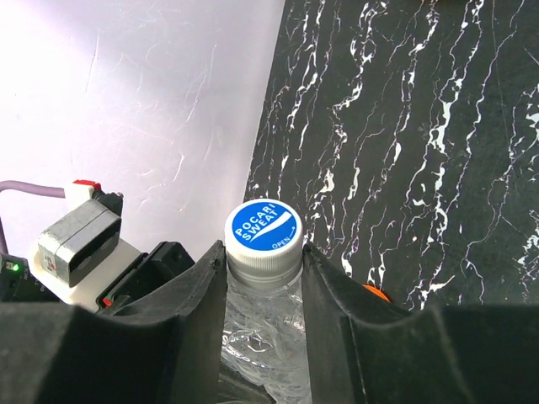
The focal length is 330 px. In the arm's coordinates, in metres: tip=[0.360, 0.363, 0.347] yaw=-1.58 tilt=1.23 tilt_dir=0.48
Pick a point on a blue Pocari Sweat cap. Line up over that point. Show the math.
Blue Pocari Sweat cap: pixel (263, 231)
Going straight down, the gripper lands at: (513, 246)
Gap right in the picture ~ 0.016 m (measured in the arm's xy plane; from this camera angle, the point appears left of the landing spot)
Gap up in the picture ~ 0.007 m
Picture right, in the arm's axes = (cos(yaw), sin(yaw)) = (cos(-1.58), sin(-1.58)) = (-0.009, -1.000)
Picture up, in the arm's axes = (-sin(yaw), cos(yaw)) = (1.000, -0.009)
Move = gap right * picture right + gap up * picture up = 0.016 * (-0.009, -1.000) + 0.007 * (1.000, -0.009) = (0.007, -0.016) m
Goal = tip + move = (0.360, 0.363) + (0.007, -0.016) = (0.367, 0.347) m
Distance to move = sqrt(0.007**2 + (-0.016)**2) = 0.017 m
Lined up to begin with (within 0.02 m)? 0.017 < 0.02, so yes
